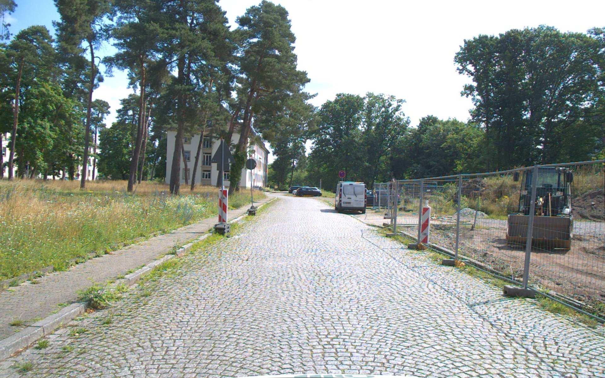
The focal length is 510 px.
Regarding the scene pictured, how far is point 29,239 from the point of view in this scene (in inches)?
338

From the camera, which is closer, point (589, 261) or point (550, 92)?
point (589, 261)

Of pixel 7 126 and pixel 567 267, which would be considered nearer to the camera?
pixel 567 267

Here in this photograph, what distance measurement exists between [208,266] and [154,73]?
122 ft

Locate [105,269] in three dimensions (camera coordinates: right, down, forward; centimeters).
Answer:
(-352, 138, 887)

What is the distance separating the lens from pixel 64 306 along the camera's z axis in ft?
20.4

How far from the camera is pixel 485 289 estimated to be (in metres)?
8.09

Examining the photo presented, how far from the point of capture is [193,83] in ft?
132

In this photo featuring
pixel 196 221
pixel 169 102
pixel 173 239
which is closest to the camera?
pixel 173 239

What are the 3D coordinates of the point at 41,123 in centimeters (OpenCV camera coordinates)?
(-3590, -806, 6856)

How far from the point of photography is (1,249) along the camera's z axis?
7.67 metres

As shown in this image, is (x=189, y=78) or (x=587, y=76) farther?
(x=587, y=76)

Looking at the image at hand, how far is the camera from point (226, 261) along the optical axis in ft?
34.9

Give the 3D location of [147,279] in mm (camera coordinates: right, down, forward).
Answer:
(-2677, 1496, 8533)

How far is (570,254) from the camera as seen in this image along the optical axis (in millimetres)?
14128

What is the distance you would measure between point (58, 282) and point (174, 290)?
5.80 feet

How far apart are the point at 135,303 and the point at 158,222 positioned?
9224 mm

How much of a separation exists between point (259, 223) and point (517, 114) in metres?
67.7

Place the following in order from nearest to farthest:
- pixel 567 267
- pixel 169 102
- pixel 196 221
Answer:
pixel 567 267 → pixel 196 221 → pixel 169 102

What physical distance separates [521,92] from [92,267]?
79.8m

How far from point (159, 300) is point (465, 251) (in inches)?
353

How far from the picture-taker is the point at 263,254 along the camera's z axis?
11.7 meters

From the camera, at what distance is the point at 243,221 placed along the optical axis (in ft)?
75.0
